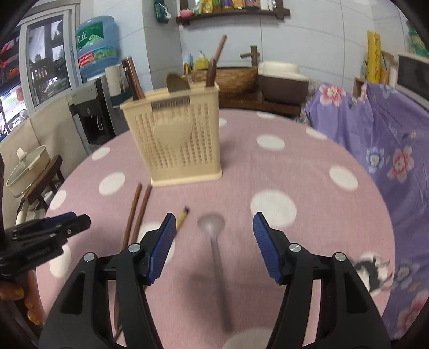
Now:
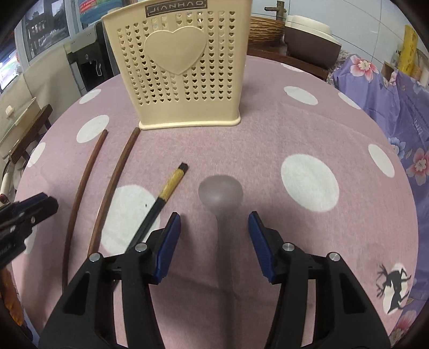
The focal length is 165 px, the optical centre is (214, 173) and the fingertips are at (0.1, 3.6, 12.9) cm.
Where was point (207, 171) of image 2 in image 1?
[201, 211]
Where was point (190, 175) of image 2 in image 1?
[191, 215]
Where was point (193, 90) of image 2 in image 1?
[187, 156]
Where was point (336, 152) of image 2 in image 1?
[296, 183]
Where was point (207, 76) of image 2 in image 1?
[195, 146]
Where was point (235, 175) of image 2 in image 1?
[219, 211]
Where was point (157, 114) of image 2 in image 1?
[164, 175]
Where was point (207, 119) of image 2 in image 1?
[198, 175]
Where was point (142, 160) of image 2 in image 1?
[157, 208]
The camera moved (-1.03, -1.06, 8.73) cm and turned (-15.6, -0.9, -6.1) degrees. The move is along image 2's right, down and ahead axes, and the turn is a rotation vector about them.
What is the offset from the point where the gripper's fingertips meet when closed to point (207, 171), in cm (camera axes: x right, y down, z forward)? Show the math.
Same point in image 1: (201, 211)
Lens distortion: small
Without the rotation = (201, 211) rotated by (15.6, 0.9, 6.1) degrees = (202, 164)
Parallax in y = 164 - 171 = -7 px, too small to triangulate
Depth ≈ 15.7 cm
Right of the camera = (x - centre x) × depth / focal length = (207 - 214) × 15.7 / 165 = -0.7 cm
Down from the camera = (y - centre y) × depth / focal length = (171 - 173) × 15.7 / 165 = -0.2 cm
From the fingertips = (right, down, depth) - fingertips = (-0.7, -0.2, 15.7) - (0.1, 3.6, 12.9) = (-0.8, -3.8, 2.8) cm
Would closing now pinch that exact spot? no
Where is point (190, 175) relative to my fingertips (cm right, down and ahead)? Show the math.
Same point in image 1: (191, 215)
Lens distortion: small
Without the rotation = (191, 215) rotated by (15.6, 0.9, 6.1) degrees = (192, 167)
Parallax in y = 167 - 175 = -8 px, too small to triangulate
Depth ≈ 15.4 cm
Right of the camera = (x - centre x) × depth / focal length = (190 - 214) × 15.4 / 165 = -2.2 cm
Down from the camera = (y - centre y) × depth / focal length = (175 - 173) × 15.4 / 165 = 0.2 cm
From the fingertips = (right, down, depth) - fingertips = (-2.2, 0.2, 15.4) - (0.1, 3.6, 12.9) = (-2.3, -3.4, 2.5) cm
Would closing now pinch that exact spot? no
